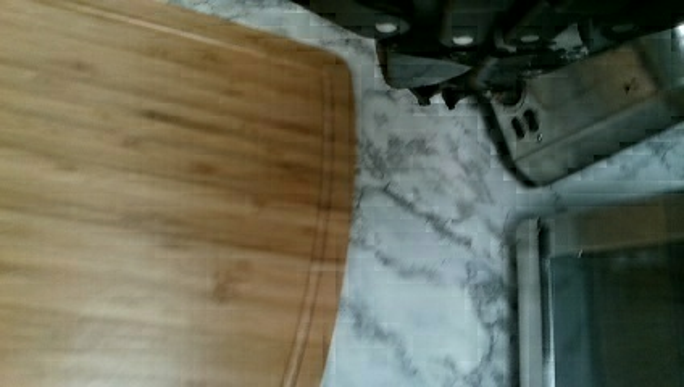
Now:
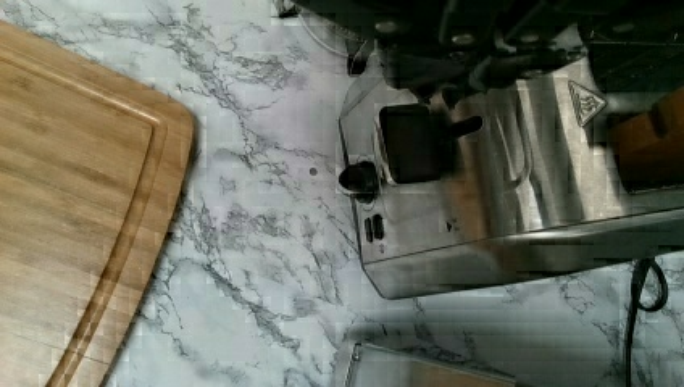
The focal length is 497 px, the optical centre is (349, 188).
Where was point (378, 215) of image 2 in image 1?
[528, 110]
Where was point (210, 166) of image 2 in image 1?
[364, 106]
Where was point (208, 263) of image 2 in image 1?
[385, 186]
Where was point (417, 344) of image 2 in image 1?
hidden
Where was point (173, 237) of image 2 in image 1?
[353, 170]
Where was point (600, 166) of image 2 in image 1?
out of view
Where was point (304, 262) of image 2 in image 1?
[456, 173]
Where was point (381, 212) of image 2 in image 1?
[533, 105]
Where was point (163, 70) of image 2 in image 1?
[305, 30]
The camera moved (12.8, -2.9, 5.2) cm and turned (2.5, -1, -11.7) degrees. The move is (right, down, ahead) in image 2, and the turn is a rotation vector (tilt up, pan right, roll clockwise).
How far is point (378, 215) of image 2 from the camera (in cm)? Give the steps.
Same point in image 1: (528, 110)
Lens distortion: small
Without the rotation = (528, 110) rotated by (-2.5, 1, 11.7) degrees = (547, 170)
Parallax in x = 547 - 378 = 169 px
Pixels from centre = 547 - 349 = 198 px
Depth = (focal length · move right - pixels from centre · move ahead) / parallax = (497 · 12.8 - 198 · 5.2) / 169 = (6361.6 - 1029.6) / 169 = 5332 / 169 = 31.6 cm
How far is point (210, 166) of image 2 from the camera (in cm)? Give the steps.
Same point in image 1: (364, 106)
Lens distortion: small
Without the rotation = (364, 106) rotated by (-2.5, 1, 11.7) degrees = (387, 134)
Parallax in x = 387 - 210 = 177 px
Pixels from centre = 387 - 349 = 38 px
Depth = (focal length · move right - pixels from centre · move ahead) / parallax = (497 · 12.8 - 38 · 5.2) / 177 = (6361.6 - 197.6) / 177 = 6164 / 177 = 34.8 cm
